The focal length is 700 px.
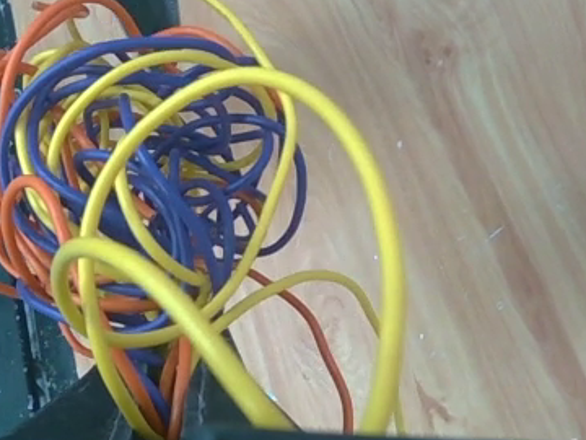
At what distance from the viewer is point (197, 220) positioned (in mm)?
124

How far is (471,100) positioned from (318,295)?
134mm

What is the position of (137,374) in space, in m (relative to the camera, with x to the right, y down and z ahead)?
(-0.024, 0.023, 0.102)

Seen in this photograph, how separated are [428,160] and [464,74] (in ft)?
0.17

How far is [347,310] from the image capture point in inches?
15.19

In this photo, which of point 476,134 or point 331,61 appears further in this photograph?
point 331,61

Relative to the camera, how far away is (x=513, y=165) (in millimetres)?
379

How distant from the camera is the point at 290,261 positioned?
40.5 centimetres

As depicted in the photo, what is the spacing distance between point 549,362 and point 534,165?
0.10 m

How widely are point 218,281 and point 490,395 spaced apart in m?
0.26

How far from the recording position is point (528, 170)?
37.6cm

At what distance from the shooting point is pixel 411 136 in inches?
15.86

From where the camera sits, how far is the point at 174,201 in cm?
12.4

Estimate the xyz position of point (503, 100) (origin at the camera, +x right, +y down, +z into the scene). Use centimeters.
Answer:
(10.9, -6.3, 39.1)

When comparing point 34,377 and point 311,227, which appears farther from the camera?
point 34,377

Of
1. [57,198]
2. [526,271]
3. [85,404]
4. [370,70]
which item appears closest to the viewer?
[85,404]

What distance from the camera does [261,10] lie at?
1.521 feet

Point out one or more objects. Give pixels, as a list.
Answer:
- cables (155, 191)
